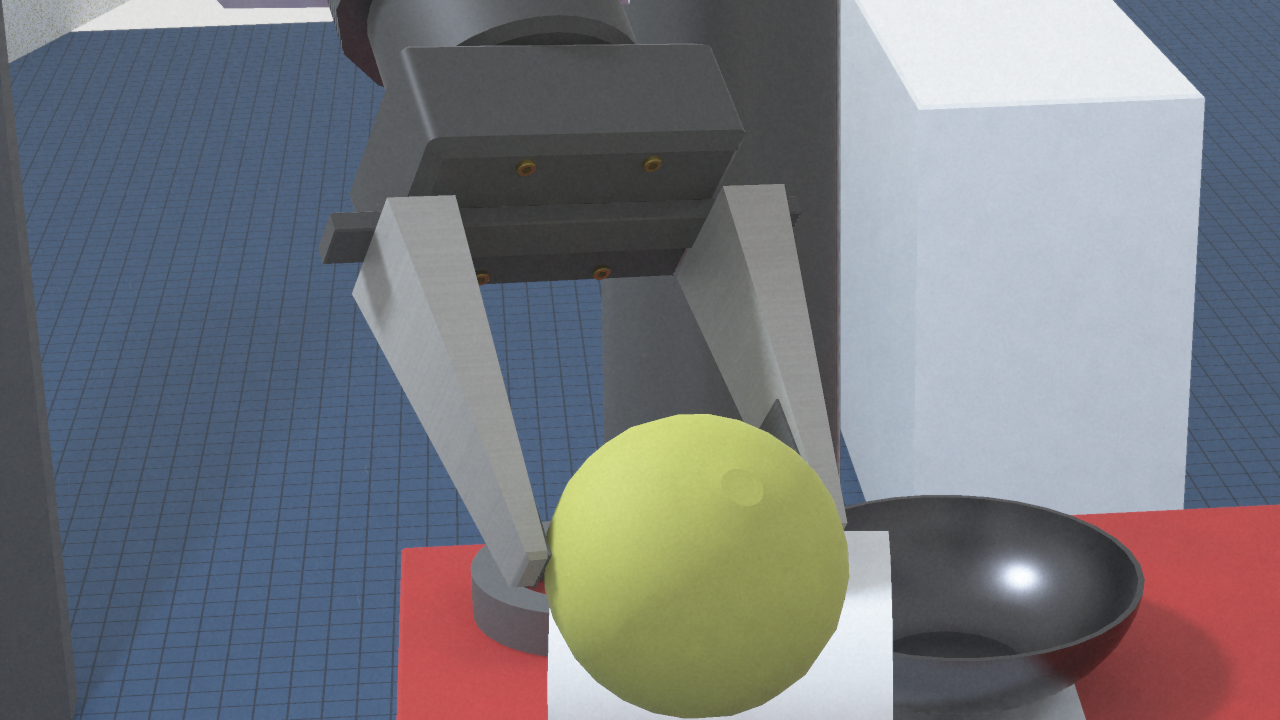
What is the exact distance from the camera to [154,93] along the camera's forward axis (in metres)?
5.304

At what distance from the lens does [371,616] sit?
319.2cm

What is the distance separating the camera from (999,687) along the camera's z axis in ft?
4.073

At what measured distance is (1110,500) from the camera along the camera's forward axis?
10.087 feet

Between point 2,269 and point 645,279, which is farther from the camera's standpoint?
point 2,269

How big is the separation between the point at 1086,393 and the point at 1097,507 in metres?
0.138

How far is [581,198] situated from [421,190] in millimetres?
43

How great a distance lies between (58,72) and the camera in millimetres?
5464

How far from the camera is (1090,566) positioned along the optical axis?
4.444 ft

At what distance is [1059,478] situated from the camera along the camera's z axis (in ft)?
10.042

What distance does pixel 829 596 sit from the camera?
62.4cm

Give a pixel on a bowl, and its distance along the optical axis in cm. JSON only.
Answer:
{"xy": [997, 599], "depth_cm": 137.8}

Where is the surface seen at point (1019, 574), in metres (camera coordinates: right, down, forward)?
(0.189, 0.107, 1.380)

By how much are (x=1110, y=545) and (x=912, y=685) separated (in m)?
0.156

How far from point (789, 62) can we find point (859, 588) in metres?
0.180

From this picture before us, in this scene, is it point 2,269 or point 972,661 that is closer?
point 972,661

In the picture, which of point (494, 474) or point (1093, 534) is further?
point (1093, 534)

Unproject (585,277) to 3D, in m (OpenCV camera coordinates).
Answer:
(-0.014, -0.022, 0.726)
